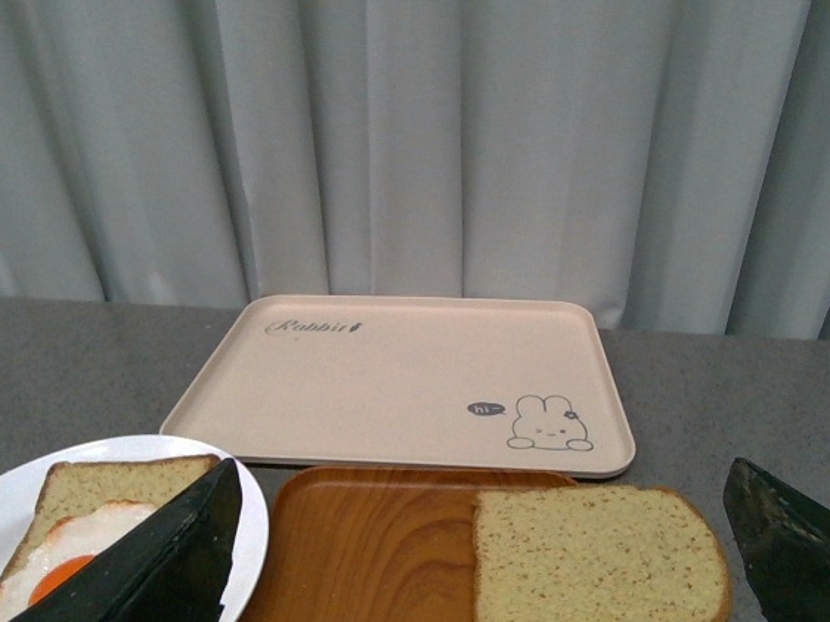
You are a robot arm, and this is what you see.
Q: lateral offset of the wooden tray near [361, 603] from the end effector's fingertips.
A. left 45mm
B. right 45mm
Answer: A
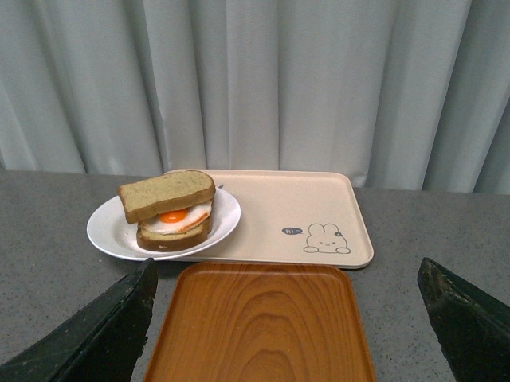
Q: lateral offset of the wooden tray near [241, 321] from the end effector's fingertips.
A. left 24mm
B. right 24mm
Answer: A
